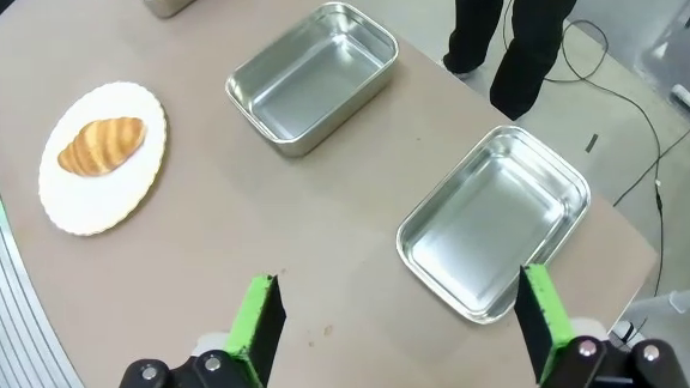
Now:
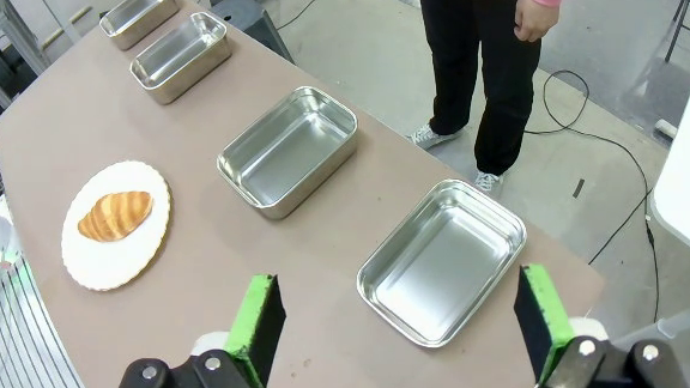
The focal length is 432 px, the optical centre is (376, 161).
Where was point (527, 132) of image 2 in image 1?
[545, 79]
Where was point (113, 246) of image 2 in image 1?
[97, 182]
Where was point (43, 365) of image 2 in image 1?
[21, 314]
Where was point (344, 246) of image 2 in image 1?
[375, 193]
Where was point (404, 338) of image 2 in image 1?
[444, 305]
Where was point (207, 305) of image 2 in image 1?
[208, 257]
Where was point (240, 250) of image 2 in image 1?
[249, 192]
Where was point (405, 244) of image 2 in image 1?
[450, 197]
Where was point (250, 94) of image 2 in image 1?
[267, 9]
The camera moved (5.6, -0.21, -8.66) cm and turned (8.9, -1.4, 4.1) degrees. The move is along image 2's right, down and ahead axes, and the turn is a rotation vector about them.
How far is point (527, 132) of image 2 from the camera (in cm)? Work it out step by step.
Same point in image 1: (545, 79)
Lens distortion: too large to triangulate
Estimated depth ~ 166.8 cm
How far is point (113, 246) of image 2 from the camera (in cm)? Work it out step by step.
Same point in image 1: (97, 182)
Lens distortion: too large to triangulate
Estimated depth ~ 56.4 cm
